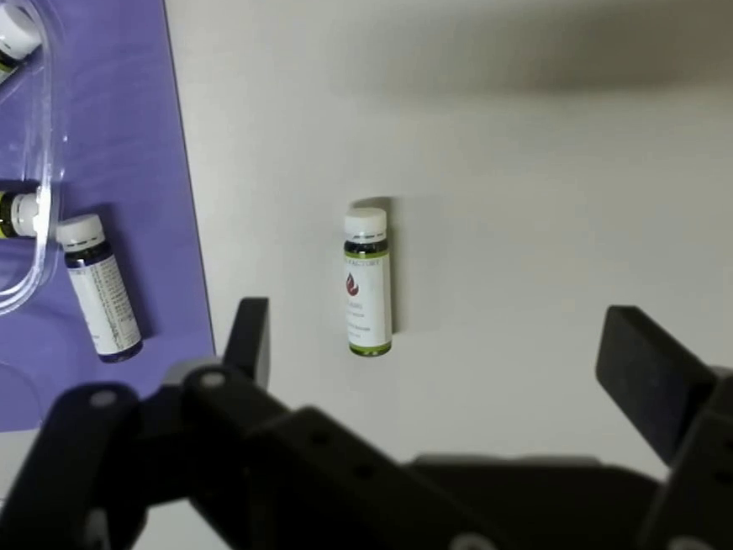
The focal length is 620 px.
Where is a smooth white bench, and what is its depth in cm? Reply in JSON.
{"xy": [580, 226], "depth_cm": 33.4}
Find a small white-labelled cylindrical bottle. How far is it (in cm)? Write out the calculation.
Position in the image: (369, 285)
Endpoints: (365, 206), (370, 357)
Span in pixels = √((370 - 365)² + (357 - 206)²) = 151 px
True span ≈ 8.1 cm
Depth = focal length · true span / span in pixels = 620 · 8.1 / 151 = 33.3 cm
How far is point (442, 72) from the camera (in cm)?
30.8
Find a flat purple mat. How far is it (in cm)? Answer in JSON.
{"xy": [126, 100], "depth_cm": 31.0}
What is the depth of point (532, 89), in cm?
31.2
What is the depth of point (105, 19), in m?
0.299
